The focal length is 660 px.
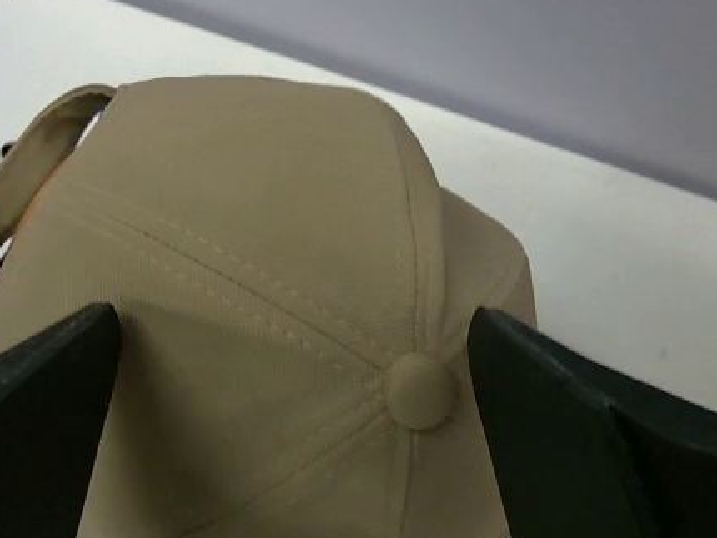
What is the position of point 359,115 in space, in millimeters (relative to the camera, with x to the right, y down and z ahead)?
(0, -40, 171)

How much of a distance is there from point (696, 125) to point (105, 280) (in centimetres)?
30.2

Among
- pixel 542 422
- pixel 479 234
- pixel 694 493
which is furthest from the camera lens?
pixel 479 234

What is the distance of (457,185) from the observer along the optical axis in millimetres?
404

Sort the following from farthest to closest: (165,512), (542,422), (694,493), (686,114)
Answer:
(686,114) > (165,512) > (542,422) > (694,493)

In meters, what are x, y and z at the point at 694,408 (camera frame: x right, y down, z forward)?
(0.044, 0.018, 0.091)

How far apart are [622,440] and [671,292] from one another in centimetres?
31.5

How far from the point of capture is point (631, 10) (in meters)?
0.28

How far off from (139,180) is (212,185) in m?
0.02

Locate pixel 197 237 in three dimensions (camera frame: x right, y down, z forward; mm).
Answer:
(-37, -7, 148)

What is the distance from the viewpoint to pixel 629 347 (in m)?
0.36

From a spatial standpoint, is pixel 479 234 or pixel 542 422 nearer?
pixel 542 422

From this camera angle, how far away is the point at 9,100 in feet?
1.56

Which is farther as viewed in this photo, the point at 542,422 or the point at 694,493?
the point at 542,422

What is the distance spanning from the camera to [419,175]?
160mm

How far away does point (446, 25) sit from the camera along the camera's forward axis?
0.35 meters

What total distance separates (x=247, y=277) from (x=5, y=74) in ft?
1.49

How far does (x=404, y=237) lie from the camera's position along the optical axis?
149 mm

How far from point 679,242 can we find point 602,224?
0.04 meters

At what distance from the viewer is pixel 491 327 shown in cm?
13.4

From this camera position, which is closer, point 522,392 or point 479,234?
point 522,392

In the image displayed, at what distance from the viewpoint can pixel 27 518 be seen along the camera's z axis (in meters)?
0.10

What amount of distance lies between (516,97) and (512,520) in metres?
0.30
